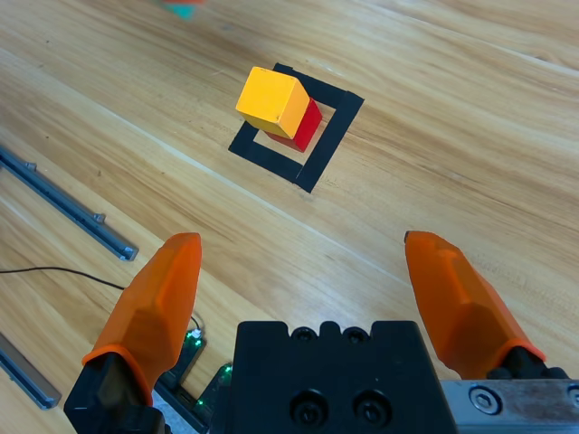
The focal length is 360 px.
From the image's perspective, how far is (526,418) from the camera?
0.07 meters

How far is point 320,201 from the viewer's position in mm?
334

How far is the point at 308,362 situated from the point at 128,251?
35.1 centimetres

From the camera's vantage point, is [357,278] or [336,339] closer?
[336,339]

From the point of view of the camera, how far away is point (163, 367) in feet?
0.34

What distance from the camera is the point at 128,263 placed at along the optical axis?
0.39 meters

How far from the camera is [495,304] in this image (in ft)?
0.32

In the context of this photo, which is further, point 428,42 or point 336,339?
point 428,42

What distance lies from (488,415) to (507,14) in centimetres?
35.5

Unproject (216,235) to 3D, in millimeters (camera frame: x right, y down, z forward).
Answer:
(-74, 11, 362)

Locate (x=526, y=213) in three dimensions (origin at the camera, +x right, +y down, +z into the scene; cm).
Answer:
(19.1, -0.9, 28.3)

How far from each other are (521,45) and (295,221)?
0.25 meters

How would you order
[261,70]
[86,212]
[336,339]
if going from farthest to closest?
[86,212] > [261,70] > [336,339]

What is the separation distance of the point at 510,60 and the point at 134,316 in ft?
1.15

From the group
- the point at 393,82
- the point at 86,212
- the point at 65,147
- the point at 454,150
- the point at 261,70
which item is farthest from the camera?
the point at 65,147

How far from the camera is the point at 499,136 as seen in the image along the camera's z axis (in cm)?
29.5

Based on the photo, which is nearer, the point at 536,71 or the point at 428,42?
the point at 536,71

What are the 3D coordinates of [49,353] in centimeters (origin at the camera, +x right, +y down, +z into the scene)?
(-27.8, 15.0, 40.6)

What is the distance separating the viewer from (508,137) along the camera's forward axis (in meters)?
0.29

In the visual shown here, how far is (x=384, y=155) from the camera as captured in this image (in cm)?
32.1

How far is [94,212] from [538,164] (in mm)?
449

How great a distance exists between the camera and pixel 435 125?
0.31m

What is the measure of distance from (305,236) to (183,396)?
7.76 inches
